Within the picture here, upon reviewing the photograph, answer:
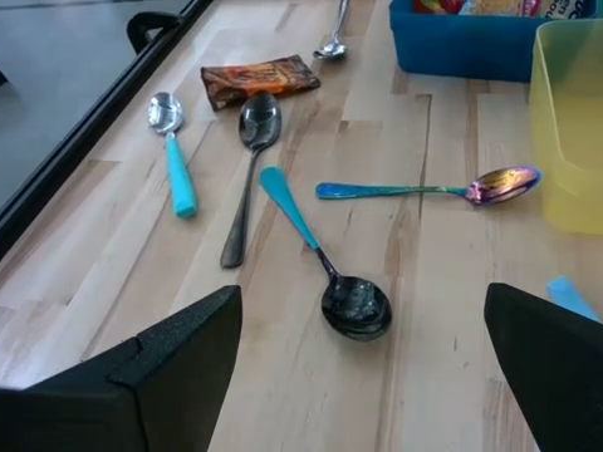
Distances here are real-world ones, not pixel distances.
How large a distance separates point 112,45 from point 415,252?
3162 millimetres

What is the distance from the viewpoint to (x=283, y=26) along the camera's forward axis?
56.6 cm

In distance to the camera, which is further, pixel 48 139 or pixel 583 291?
pixel 48 139

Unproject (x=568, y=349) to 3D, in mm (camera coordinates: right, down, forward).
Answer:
(49, 23, 71)

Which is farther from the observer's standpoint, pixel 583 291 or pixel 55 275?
pixel 55 275

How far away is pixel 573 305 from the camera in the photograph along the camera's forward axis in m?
0.233

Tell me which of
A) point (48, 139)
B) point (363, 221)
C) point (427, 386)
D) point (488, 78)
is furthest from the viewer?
point (48, 139)

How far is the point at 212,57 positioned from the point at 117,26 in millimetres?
3038

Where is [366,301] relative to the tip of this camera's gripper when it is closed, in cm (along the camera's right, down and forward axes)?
(2.4, 2.8, 14.7)

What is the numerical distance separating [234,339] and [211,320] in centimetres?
1.6

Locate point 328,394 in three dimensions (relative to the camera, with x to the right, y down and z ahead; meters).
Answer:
(0.017, 0.102, 0.244)

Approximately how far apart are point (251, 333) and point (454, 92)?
0.309m

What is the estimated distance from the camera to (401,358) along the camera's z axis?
24.9cm

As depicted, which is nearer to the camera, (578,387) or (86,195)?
(578,387)

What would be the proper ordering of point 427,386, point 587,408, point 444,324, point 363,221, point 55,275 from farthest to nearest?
point 55,275
point 363,221
point 444,324
point 427,386
point 587,408

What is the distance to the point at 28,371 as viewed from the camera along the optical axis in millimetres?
299

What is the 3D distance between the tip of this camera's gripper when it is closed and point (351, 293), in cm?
15.8

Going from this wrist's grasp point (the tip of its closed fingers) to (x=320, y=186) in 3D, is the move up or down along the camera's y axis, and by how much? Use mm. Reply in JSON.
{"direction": "up", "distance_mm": 54}

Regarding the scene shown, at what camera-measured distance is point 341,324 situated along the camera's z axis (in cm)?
25.1

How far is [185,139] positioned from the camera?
43.9 centimetres

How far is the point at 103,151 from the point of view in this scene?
1.492 feet

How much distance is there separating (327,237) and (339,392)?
0.390ft

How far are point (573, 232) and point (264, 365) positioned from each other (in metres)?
0.236

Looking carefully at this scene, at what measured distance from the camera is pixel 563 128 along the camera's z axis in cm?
34.3

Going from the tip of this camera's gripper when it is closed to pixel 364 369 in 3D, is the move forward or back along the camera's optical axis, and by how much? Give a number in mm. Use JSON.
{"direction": "forward", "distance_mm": 141}

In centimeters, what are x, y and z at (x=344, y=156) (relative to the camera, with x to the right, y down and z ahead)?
(4.1, -6.4, 37.6)

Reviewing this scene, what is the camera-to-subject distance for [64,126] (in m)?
2.308
